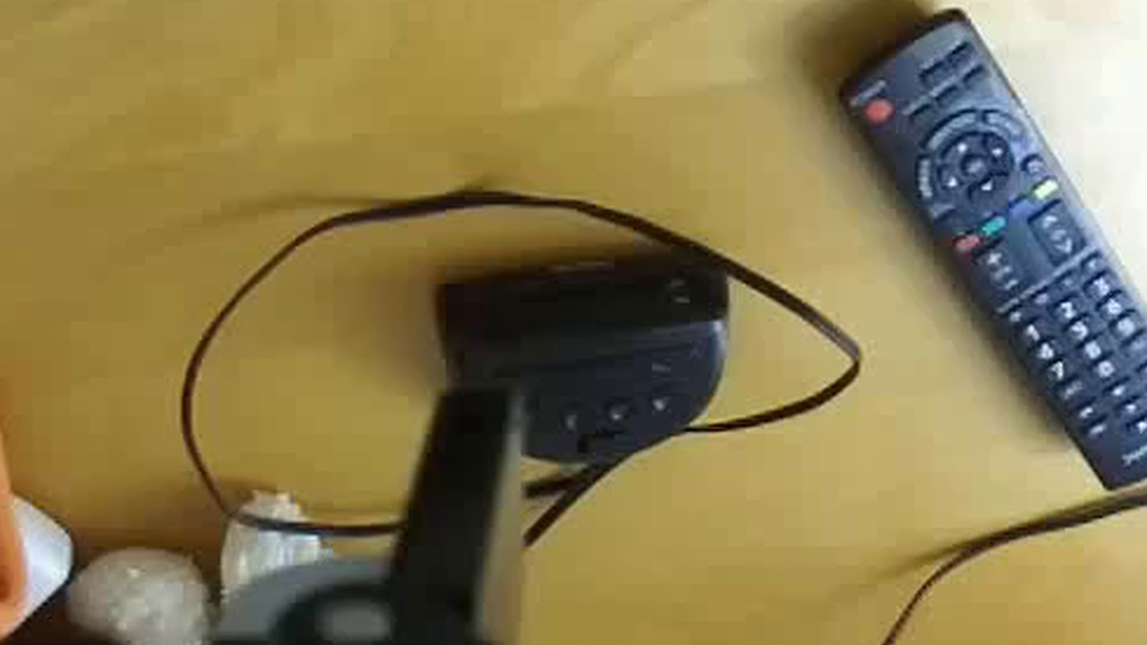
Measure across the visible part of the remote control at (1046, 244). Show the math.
Actual span: about 4.9 cm
Opposite edges: (969, 294), (1090, 217)
Apparent span = sqrt((1090 - 969)^2 + (294 - 217)^2) = 143 px
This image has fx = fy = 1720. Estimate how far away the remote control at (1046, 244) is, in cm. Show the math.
Depth = focal length * actual span / apparent span = 1720 * 4.9 / 143 = 58.9 cm
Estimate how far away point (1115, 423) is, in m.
0.64
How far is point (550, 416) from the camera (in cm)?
58.5
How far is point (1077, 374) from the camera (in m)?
0.63
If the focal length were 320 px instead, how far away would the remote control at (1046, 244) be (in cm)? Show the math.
Depth = focal length * actual span / apparent span = 320 * 4.9 / 143 = 11.0 cm
